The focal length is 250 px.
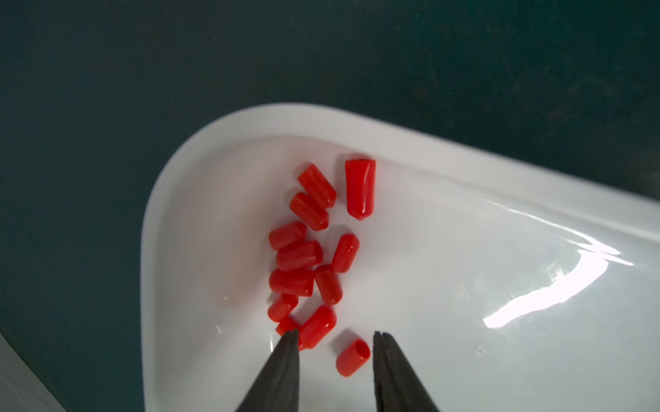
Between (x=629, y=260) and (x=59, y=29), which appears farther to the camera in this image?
(x=59, y=29)

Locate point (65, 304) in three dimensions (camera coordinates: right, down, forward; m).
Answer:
(-0.219, 0.077, 0.217)

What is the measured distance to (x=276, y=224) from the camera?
126 millimetres

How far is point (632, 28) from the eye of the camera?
74mm

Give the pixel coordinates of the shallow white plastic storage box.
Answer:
(294,111)

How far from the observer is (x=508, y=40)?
84 mm

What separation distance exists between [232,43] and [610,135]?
14.9 centimetres

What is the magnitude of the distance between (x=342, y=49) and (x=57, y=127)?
18.6 cm

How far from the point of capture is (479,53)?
0.087 meters

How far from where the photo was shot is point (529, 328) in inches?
4.09

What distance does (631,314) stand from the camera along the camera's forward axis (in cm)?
9.1

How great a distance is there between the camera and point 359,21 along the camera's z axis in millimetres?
96

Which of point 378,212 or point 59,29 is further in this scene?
point 59,29

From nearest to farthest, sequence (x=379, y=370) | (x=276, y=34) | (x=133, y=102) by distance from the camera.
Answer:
(x=379, y=370) < (x=276, y=34) < (x=133, y=102)

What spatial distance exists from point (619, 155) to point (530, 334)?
7.3 centimetres

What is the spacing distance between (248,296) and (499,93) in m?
0.139

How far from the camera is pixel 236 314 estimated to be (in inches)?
5.07

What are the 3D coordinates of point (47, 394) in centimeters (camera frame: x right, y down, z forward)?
(-29.6, 18.6, 27.5)
